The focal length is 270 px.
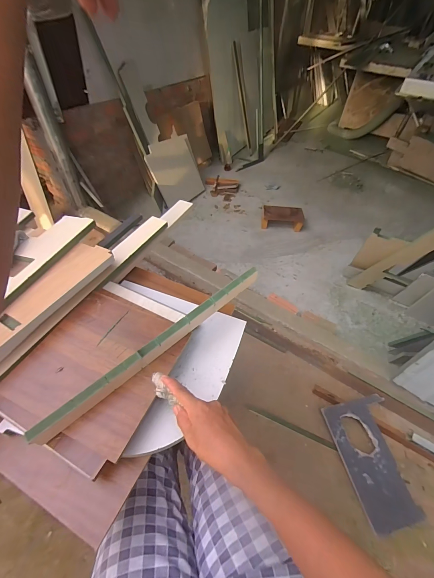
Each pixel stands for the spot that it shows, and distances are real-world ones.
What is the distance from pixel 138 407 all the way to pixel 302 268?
5.293ft

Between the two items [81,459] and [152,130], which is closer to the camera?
[81,459]

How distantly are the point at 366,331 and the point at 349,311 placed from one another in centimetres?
14.5

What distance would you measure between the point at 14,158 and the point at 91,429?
420 millimetres

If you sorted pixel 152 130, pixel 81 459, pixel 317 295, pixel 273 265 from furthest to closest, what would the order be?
pixel 152 130, pixel 273 265, pixel 317 295, pixel 81 459

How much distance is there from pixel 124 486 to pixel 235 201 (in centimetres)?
225.1

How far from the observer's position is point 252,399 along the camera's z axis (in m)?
1.083

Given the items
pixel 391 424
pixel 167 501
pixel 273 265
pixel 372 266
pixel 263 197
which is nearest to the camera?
pixel 167 501

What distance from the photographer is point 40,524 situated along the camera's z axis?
0.817 meters

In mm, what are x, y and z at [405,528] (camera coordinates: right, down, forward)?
(586, 745, 839)

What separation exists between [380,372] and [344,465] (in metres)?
0.409

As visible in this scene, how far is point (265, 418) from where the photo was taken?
3.430 ft

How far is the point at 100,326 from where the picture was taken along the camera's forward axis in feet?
1.726

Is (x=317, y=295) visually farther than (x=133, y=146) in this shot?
No

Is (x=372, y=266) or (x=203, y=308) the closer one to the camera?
(x=203, y=308)

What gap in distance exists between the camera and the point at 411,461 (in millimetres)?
968

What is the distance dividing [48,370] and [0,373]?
2.91 inches

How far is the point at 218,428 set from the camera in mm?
325

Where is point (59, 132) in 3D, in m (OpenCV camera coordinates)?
(-0.875, -0.870, 1.502)

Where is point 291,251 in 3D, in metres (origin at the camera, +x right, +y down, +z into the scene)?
(0.536, -0.270, 1.946)

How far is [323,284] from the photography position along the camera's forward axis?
1.756 metres

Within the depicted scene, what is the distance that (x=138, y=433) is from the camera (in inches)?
17.20

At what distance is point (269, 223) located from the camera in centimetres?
207.4
